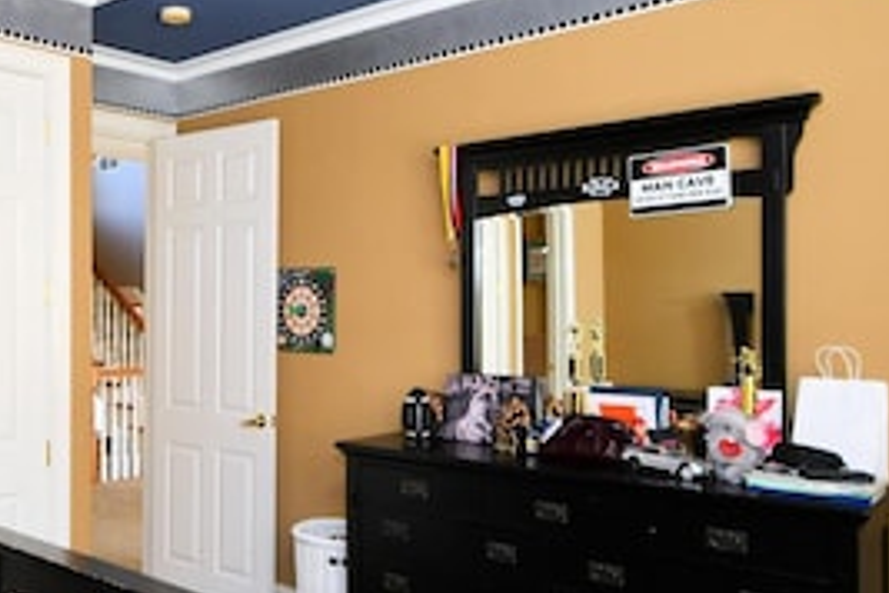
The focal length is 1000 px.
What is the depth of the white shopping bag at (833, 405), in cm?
285.2
